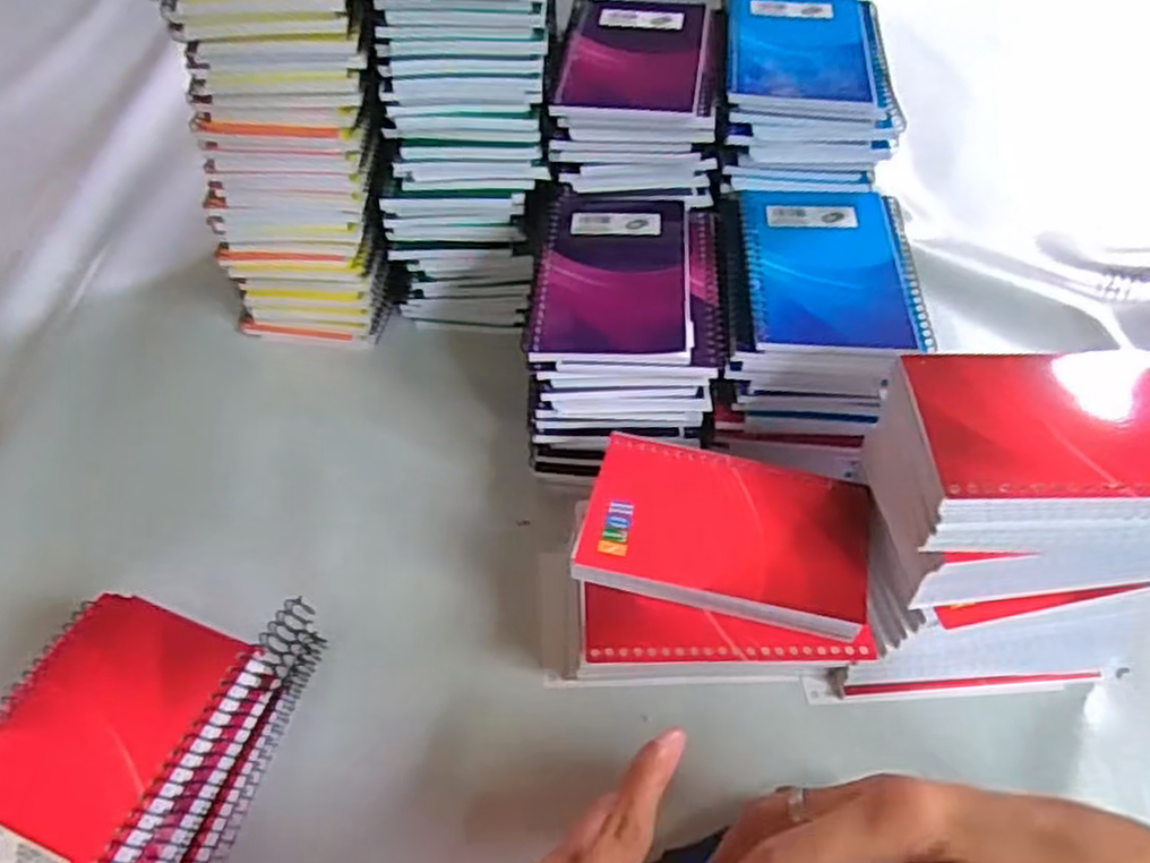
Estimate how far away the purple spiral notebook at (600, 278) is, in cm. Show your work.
Edges: (609, 199), (609, 361)
Actual span ≈ 8.8 cm
Span in pixels = 361 - 199 = 162 px
Focal length ≈ 840 px
Distance from the camera = focal length × actual span / span in pixels = 840 × 8.8 / 162 = 45.6 cm
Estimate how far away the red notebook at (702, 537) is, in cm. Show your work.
Edges: (584, 510), (868, 574)
Actual span ≈ 13.8 cm
Span in pixels = √((868 - 584)² + (574 - 510)²) = 291 px
Distance from the camera = focal length × actual span / span in pixels = 840 × 13.8 / 291 = 39.8 cm
